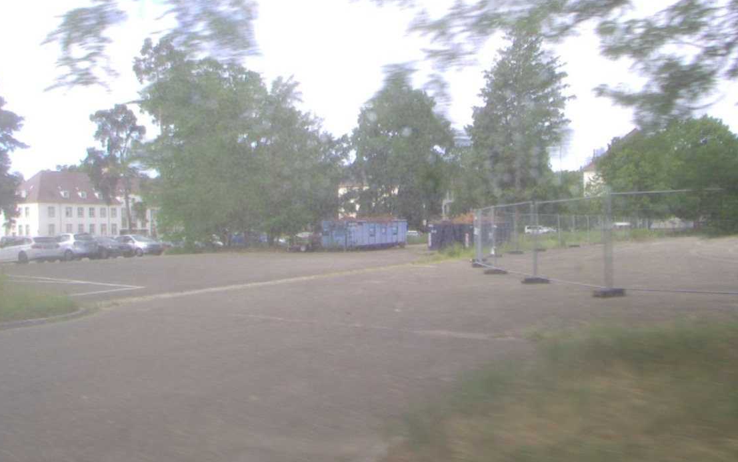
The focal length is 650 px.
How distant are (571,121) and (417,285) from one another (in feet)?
41.4

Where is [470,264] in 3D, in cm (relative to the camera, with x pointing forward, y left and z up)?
(2547, -395, -125)

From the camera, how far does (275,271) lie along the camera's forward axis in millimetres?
22592

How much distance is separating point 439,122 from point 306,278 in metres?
15.9

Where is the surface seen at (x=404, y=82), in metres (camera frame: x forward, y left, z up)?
(4.06, -0.22, 0.88)

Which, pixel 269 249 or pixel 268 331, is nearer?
pixel 268 331

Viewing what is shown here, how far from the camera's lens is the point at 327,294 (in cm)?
1488

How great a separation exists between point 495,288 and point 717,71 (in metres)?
8.52

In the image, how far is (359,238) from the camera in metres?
38.0

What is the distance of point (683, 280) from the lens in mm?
16507

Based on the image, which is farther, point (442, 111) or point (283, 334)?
point (283, 334)

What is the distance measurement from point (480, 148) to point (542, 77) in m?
0.71

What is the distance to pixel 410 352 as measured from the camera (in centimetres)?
796

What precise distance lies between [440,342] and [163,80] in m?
5.79

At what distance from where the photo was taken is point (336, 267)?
24.7 m

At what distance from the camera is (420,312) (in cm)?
1149

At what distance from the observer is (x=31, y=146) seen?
53913 millimetres

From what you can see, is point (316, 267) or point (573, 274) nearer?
point (573, 274)

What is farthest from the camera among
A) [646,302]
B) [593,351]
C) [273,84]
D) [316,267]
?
[316,267]

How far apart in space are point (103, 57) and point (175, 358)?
186 inches

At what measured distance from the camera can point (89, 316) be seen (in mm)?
12228

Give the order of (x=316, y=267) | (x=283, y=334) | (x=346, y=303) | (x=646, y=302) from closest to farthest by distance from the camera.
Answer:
(x=283, y=334)
(x=646, y=302)
(x=346, y=303)
(x=316, y=267)

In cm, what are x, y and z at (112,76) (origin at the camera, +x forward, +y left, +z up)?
(367, 143, 82)
